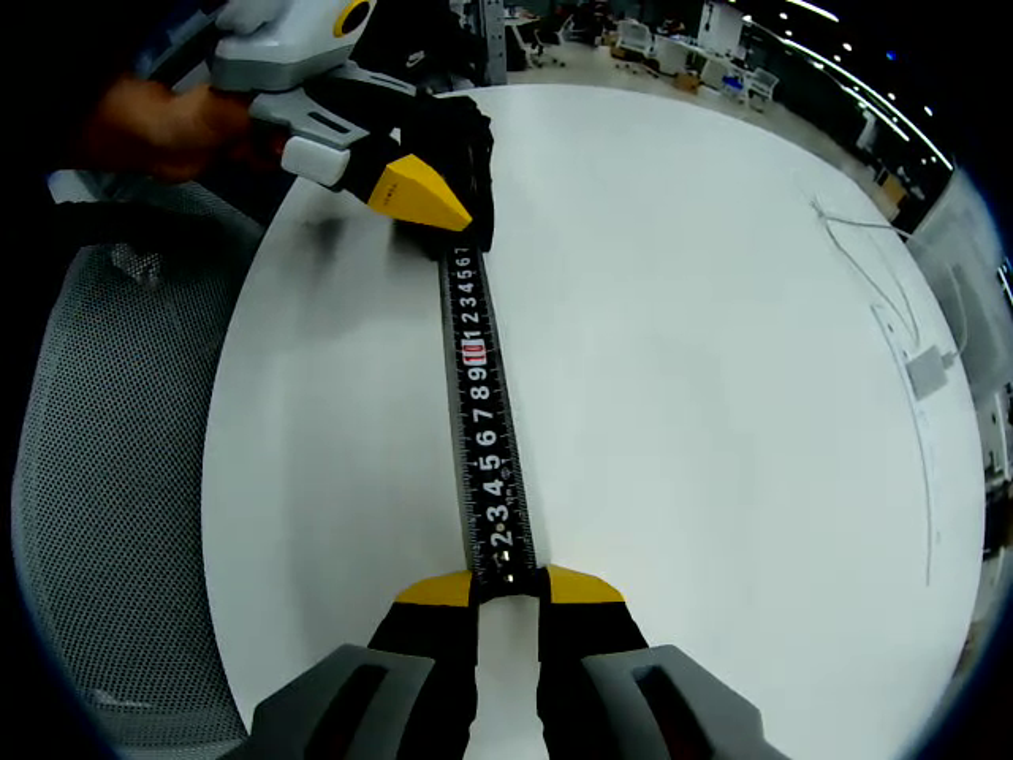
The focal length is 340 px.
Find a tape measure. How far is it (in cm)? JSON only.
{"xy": [491, 483], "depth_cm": 11.6}
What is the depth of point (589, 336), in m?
0.16
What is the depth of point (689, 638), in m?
0.11
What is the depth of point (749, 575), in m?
0.12
